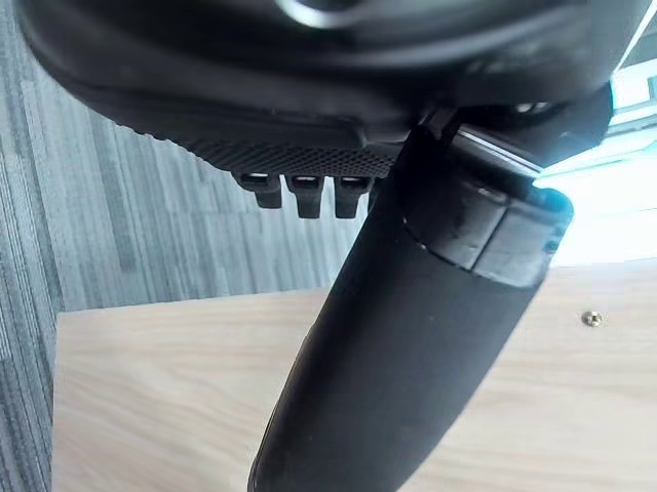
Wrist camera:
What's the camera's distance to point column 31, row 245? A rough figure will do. Close to 22 in.
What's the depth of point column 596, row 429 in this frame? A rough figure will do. 6 in from the camera.
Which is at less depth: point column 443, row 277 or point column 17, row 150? Point column 443, row 277 is in front.
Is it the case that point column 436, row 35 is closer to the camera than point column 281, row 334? Yes.
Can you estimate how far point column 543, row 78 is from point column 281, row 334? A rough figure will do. Somewhere around 10 in.
